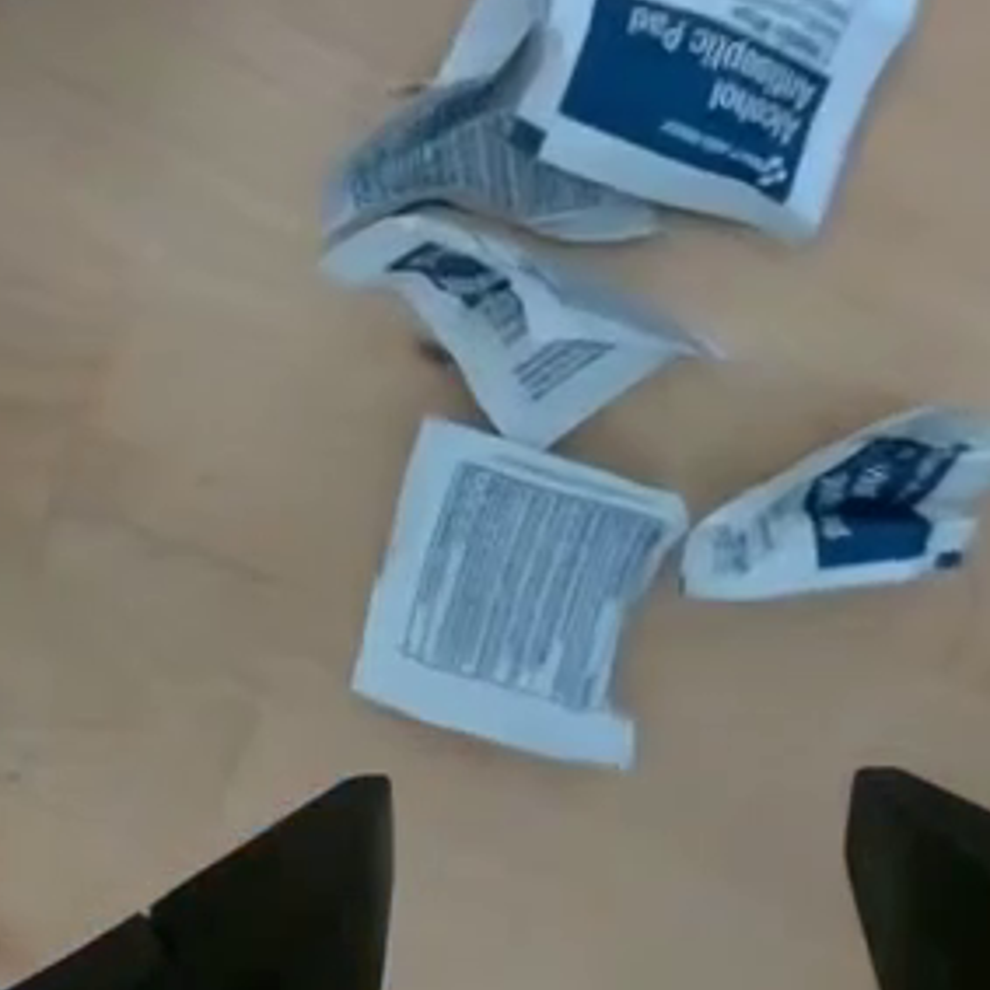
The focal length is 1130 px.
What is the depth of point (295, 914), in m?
0.074
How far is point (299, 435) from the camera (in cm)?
17.9
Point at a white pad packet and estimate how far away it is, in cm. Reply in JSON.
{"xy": [701, 85], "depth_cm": 15.6}
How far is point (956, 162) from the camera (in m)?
0.170
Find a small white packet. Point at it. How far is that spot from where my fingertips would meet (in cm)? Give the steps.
Where the fingertips would meet: pixel (615, 815), depth ~ 10.9 cm
Small white packet: pixel (858, 522), depth ~ 17.8 cm
Ahead = object depth - fingertip depth = 17.8 - 10.9 = 6.9 cm
Right of the fingertips ~ 4.5 cm
Down from the fingertips ~ -3.4 cm
Straight-line distance = sqrt(ahead**2 + right**2 + down**2) = sqrt(6.9**2 + 4.5**2 + (-3.4)**2) = 8.9 cm
